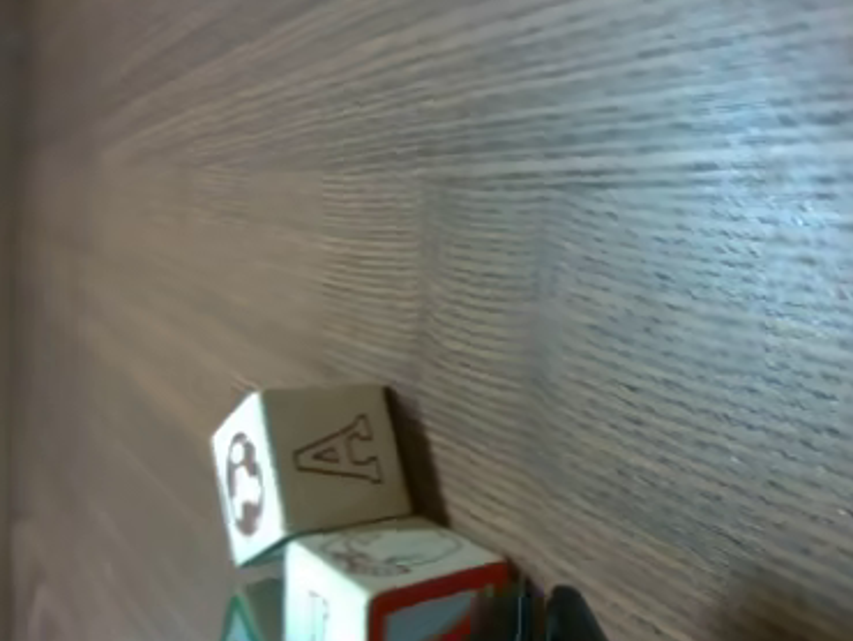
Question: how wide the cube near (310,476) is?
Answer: 3.9 cm

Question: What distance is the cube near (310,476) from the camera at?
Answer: 14.7 cm

